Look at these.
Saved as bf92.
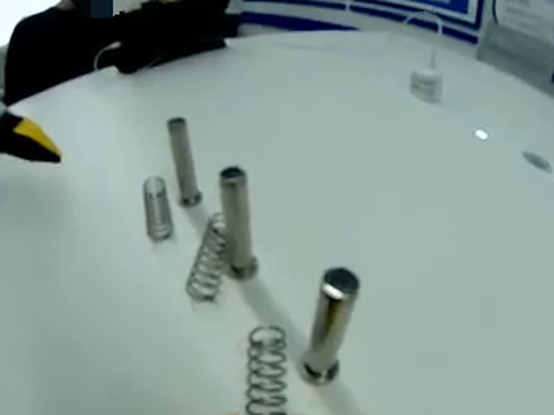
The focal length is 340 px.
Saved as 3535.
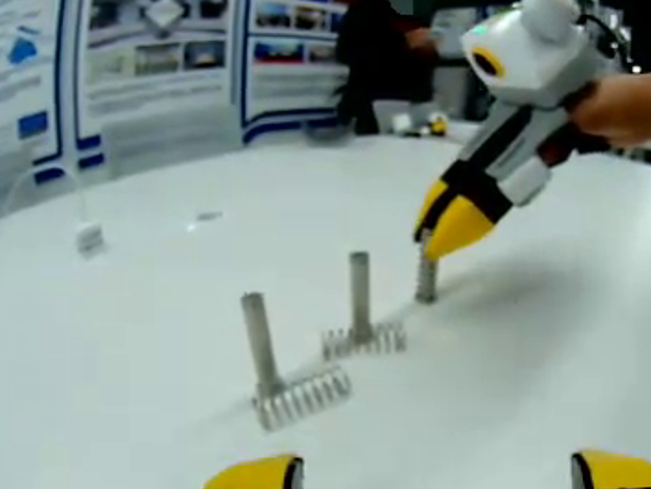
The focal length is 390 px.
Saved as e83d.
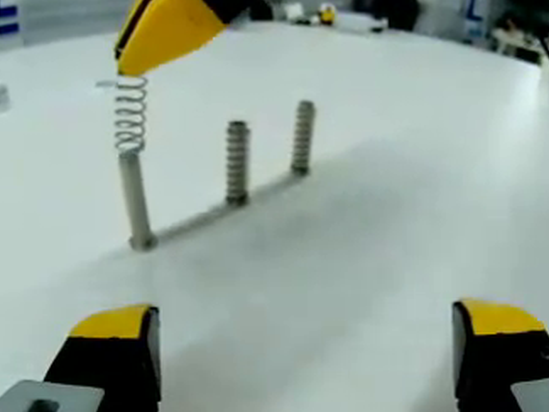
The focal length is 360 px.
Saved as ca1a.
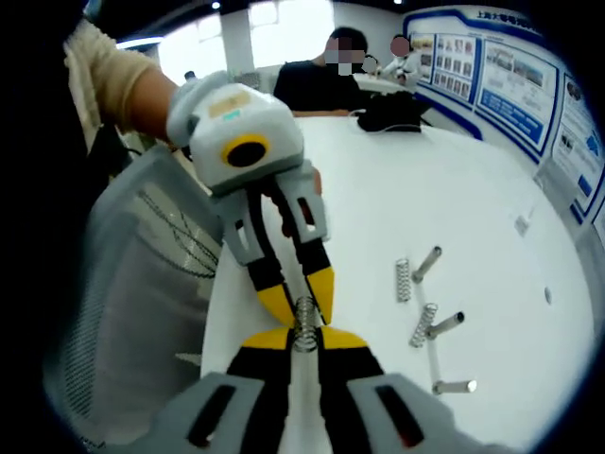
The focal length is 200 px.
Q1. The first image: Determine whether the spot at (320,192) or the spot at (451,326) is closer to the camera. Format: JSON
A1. {"answer": "spot at (451,326)"}

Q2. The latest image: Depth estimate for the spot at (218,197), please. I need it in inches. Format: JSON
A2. {"answer_in": 5.7}

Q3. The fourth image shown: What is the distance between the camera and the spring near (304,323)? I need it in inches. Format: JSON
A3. {"answer_in": 5.0}

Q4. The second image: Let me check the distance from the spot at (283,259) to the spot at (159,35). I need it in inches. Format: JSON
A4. {"answer_in": 80.6}

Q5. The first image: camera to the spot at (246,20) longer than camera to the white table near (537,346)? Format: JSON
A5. {"answer": true}

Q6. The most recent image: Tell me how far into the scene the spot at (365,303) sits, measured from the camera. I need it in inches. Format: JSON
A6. {"answer_in": 7.9}

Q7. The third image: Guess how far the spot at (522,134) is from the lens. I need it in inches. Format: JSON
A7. {"answer_in": 16.4}

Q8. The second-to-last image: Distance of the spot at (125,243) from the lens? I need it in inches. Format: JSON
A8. {"answer_in": 8.1}

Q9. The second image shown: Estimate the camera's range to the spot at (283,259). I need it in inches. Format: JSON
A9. {"answer_in": 15.0}

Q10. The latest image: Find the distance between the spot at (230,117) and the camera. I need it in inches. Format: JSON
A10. {"answer_in": 3.3}

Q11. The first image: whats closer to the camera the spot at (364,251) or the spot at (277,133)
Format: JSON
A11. {"answer": "spot at (364,251)"}

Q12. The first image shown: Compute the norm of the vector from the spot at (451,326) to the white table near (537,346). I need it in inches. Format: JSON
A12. {"answer_in": 2.2}

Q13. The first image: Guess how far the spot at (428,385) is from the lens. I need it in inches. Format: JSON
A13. {"answer_in": 4.8}

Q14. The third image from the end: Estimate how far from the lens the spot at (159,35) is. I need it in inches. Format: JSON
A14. {"answer_in": 70.9}

